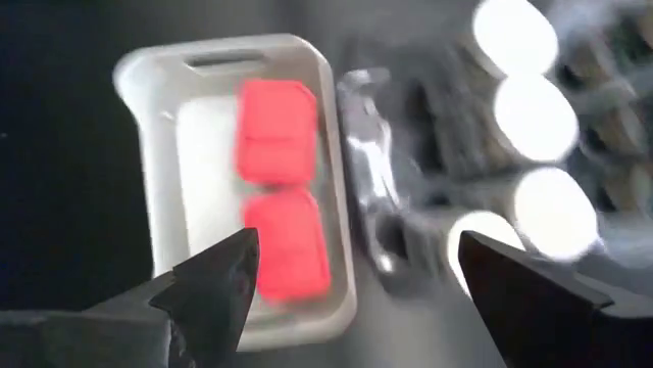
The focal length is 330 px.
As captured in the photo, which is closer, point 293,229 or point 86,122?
point 293,229

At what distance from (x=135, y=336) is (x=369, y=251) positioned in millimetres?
263

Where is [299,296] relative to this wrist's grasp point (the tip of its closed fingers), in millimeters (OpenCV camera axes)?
(-30, 50, 101)

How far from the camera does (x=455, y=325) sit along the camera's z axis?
0.300 m

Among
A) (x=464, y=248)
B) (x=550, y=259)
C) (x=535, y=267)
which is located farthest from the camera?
(x=550, y=259)

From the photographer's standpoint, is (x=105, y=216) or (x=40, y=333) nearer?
(x=40, y=333)

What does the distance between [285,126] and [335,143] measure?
38 millimetres

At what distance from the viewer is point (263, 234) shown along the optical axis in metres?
0.212

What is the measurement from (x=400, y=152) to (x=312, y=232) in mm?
135

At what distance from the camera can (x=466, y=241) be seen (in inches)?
4.05

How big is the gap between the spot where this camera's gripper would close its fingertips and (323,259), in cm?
11.1

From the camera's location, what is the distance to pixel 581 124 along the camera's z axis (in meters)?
0.315

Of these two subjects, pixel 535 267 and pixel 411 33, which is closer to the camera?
pixel 535 267

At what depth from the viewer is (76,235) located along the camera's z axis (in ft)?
0.954

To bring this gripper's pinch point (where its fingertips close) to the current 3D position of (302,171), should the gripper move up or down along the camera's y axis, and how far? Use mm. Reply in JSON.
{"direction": "up", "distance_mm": 29}

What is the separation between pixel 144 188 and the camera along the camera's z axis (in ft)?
0.972

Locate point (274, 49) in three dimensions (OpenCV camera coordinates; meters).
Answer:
(-0.037, -0.092, 0.224)

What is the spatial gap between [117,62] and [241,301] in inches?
12.18

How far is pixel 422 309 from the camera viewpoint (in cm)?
30.0

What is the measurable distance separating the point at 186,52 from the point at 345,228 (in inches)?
6.33

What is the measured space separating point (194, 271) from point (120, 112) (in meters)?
0.290

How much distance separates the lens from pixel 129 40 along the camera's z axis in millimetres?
306

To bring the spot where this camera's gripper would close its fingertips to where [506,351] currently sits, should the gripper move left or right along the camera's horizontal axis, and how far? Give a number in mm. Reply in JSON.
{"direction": "right", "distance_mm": 34}

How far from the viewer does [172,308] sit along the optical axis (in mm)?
59

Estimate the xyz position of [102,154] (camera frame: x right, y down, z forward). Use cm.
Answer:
(-20.3, -2.9, 29.7)

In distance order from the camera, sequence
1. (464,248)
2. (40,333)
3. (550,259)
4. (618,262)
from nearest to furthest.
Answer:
(40,333)
(464,248)
(550,259)
(618,262)

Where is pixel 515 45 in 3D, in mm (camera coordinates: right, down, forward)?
(113, -85, 201)
